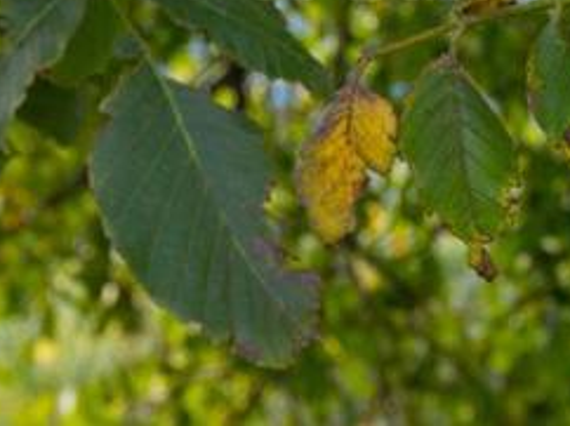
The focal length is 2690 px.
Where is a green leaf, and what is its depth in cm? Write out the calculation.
Position in the image: (199, 217)
Endpoints: (121, 83), (283, 363)
Size in the image = √((283 - 121)² + (363 - 83)²) = 323 px
Physical size ≈ 8.9 cm
Distance from the camera = focal length · physical size / size in the image = 2690 · 8.9 / 323 = 74.1 cm
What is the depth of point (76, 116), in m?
0.914
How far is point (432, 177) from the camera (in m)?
0.693
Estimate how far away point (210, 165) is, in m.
0.756
